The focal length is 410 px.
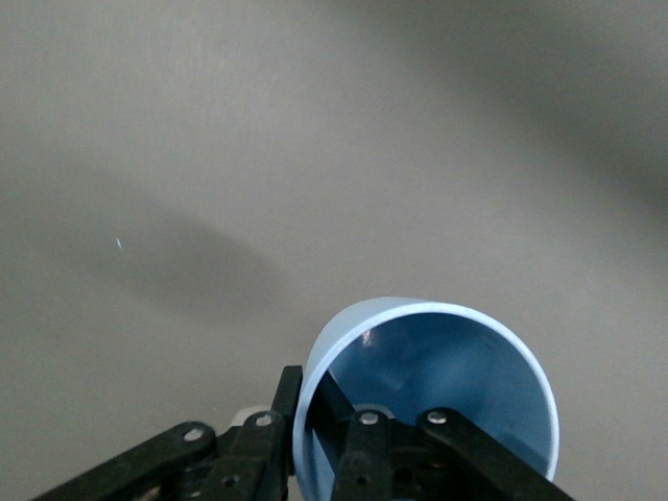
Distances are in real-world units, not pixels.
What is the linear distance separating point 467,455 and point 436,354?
113mm

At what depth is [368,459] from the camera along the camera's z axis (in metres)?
0.09

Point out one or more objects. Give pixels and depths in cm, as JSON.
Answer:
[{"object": "cup", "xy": [437, 386], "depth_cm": 20.5}]

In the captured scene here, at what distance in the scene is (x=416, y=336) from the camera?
219mm

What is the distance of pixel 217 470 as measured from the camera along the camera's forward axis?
3.56 inches

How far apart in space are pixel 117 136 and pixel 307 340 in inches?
9.70

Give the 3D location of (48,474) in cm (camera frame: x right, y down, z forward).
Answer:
(-27.6, 21.0, 38.4)

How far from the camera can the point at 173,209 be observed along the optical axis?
0.36m

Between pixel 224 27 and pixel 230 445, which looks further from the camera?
pixel 224 27

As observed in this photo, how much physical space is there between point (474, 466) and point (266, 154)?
308 millimetres

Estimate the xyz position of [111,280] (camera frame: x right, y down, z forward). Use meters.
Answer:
(-0.204, 0.023, 0.363)

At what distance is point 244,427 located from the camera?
116 millimetres

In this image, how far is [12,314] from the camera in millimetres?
364

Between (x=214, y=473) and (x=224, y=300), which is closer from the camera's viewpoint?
(x=214, y=473)

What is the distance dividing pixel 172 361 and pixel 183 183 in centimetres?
16.4

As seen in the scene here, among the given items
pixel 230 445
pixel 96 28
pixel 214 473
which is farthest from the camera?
pixel 96 28

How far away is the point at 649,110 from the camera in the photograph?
36.0 cm

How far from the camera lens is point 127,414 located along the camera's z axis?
0.38m
